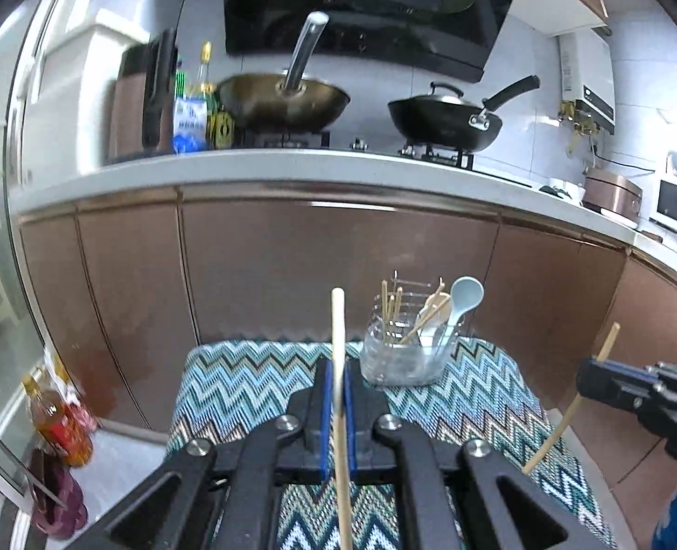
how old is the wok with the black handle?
Can't tell its age from the photo.
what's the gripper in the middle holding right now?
It's holding a thin, light wooden stick upright between its jaws.
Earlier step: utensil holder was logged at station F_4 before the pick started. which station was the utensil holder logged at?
It was logged at station F_4.
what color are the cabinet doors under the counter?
They're a glossy brown.
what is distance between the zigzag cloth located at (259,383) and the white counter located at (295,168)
13.3 inches
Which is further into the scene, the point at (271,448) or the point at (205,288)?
The point at (205,288)
